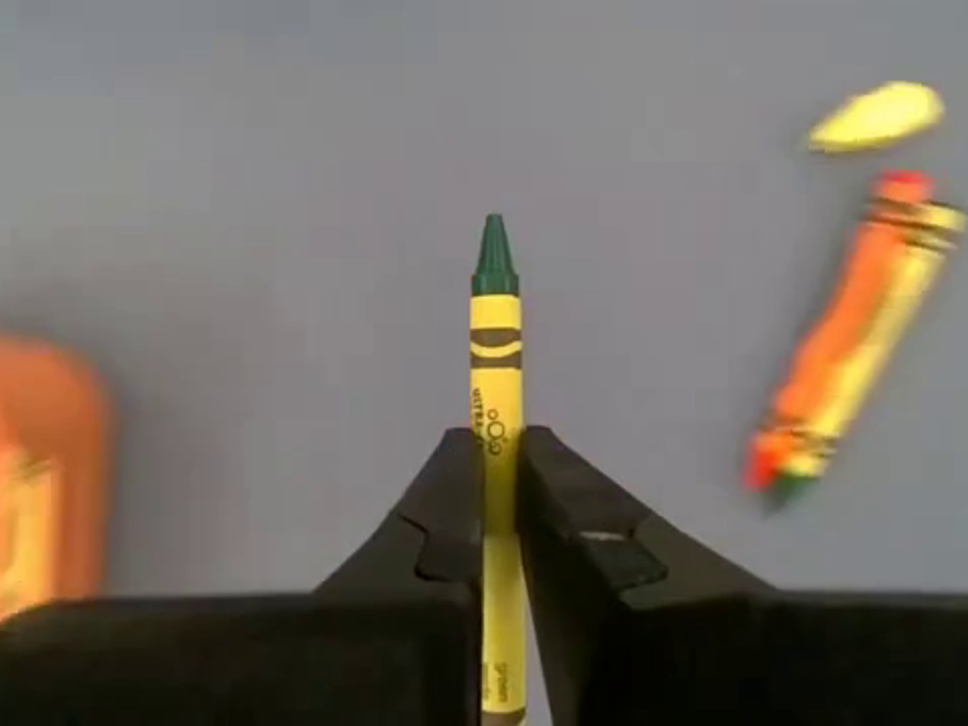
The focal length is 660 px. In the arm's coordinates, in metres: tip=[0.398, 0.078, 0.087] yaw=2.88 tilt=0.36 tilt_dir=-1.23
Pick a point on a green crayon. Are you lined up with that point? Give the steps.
Green crayon: pixel (493, 406)
Where the gripper would land: (535, 404)
Error right in the picture ≈ -0.001 m
Error up in the picture ≈ 0.012 m
Picture right, in the arm's axes = (cos(yaw), sin(yaw)) = (cos(2.88), sin(2.88)) = (-0.966, 0.259)
Picture up, in the arm's axes = (-sin(yaw), cos(yaw)) = (-0.259, -0.966)
Move = error right · picture right + error up · picture up = -0.001 · (-0.966, 0.259) + 0.012 · (-0.259, -0.966) = (-0.002, -0.012) m
New position = tip + move = (0.398, 0.078) + (-0.002, -0.012) = (0.396, 0.066) m
Distance to move = √((-0.002)² + (-0.012)²) = 0.012 m
Lined up (within 0.02 m)? 0.012 < 0.02, so yes
